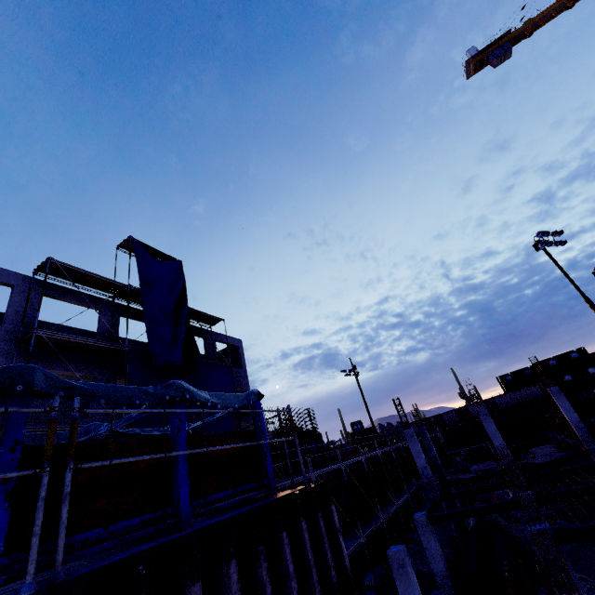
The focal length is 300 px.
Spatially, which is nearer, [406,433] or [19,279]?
[19,279]

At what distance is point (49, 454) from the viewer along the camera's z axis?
2.58 meters

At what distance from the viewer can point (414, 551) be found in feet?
69.7

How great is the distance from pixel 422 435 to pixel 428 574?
918 cm

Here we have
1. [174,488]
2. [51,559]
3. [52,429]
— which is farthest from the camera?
[51,559]

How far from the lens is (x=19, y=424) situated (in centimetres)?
276

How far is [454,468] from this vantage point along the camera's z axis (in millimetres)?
31234

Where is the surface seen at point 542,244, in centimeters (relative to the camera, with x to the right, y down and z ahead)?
(1909, -417, 2319)

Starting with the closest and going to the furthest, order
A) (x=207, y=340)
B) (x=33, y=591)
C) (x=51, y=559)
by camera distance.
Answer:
(x=33, y=591) < (x=51, y=559) < (x=207, y=340)

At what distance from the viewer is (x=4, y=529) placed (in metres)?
2.39

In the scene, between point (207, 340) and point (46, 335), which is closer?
point (46, 335)

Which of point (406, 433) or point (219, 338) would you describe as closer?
point (406, 433)

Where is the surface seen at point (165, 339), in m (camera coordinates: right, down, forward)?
(-7.81, 2.49, 17.53)

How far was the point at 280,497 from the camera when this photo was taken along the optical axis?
14.9 ft

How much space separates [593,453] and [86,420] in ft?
99.9

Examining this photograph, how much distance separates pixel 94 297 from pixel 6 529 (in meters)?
17.9

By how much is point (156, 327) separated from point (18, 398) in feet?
51.5

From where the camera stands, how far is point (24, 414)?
282 centimetres

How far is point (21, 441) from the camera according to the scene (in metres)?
2.72

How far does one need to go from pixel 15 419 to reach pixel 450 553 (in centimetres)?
2673

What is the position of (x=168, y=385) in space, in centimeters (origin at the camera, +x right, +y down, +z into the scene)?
(-186, 127, 430)

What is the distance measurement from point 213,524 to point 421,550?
25.2 metres

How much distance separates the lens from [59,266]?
48.3 ft
